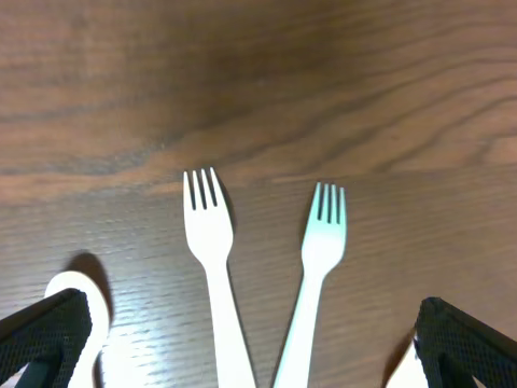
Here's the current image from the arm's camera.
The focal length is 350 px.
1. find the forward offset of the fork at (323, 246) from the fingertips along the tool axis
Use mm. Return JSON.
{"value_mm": 103}
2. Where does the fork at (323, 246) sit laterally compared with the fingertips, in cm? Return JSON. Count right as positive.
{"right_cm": 4.3}
